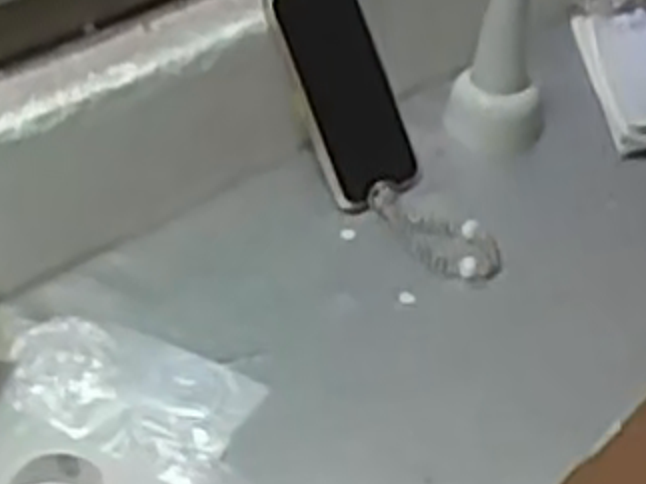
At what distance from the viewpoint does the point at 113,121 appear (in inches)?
34.66

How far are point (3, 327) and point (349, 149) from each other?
0.893 ft

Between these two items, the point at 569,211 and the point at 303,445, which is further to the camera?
the point at 569,211

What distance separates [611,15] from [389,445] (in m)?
0.573

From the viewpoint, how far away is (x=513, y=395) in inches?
34.84

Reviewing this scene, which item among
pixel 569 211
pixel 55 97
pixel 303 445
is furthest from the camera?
pixel 569 211

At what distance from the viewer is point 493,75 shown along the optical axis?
1.019 metres

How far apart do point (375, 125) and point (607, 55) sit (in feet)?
0.947

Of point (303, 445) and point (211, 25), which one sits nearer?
point (303, 445)

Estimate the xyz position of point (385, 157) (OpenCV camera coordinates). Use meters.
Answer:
(0.043, -0.059, 0.975)

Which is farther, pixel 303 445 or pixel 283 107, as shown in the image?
pixel 283 107

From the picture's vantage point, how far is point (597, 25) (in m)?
1.190

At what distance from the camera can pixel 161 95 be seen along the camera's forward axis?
89.9 cm

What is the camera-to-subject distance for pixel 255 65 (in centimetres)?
95.1

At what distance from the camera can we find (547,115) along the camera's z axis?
105.0cm

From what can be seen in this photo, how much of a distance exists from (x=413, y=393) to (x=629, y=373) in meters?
0.148

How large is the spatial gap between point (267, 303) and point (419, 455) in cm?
14.4

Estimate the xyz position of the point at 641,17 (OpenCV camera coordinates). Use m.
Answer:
(0.270, -0.191, 1.185)

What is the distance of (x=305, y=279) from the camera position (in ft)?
2.955

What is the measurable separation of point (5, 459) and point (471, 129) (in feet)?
1.491

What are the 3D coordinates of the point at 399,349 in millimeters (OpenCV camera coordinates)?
(49, 68, 889)

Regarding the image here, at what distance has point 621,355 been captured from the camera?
35.76 inches

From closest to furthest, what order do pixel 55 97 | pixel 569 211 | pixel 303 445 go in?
1. pixel 303 445
2. pixel 55 97
3. pixel 569 211
